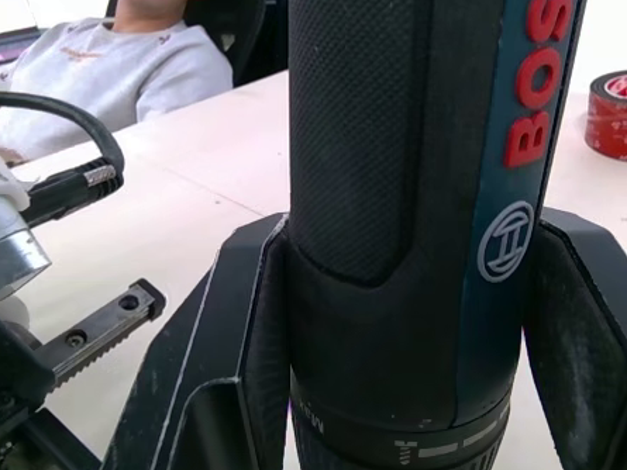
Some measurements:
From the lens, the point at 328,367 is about 81 mm away.
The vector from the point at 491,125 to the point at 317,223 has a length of 26 mm.
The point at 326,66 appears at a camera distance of 64 mm.
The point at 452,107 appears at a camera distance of 59 mm.
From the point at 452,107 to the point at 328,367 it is 42 mm.
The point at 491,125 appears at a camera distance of 59 mm.
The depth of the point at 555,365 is 71 mm.
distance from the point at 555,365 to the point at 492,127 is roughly 34 mm
